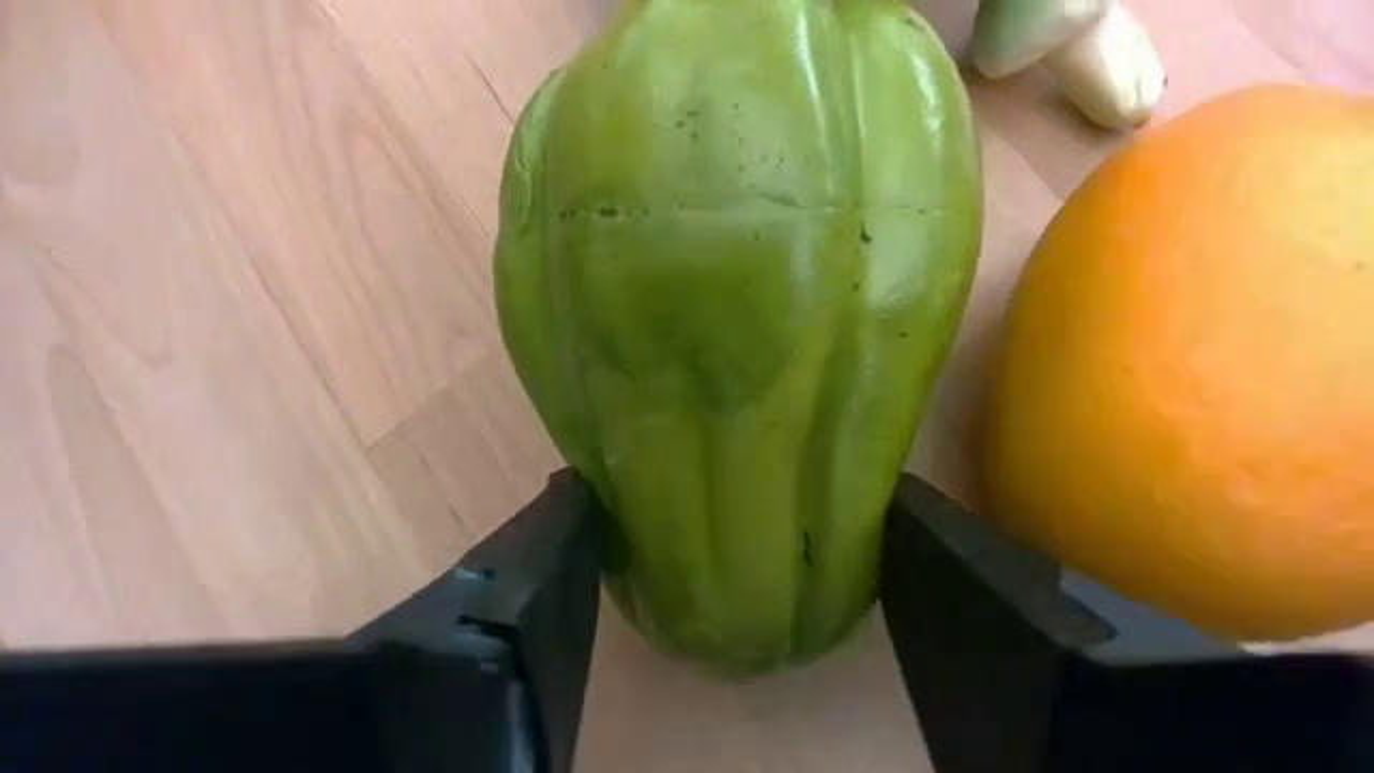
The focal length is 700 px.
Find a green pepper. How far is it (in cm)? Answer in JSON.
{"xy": [731, 323], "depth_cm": 7.9}
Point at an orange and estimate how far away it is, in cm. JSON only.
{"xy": [1203, 342], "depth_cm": 7.6}
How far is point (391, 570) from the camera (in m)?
0.142
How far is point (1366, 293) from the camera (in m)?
0.072
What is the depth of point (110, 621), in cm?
15.1
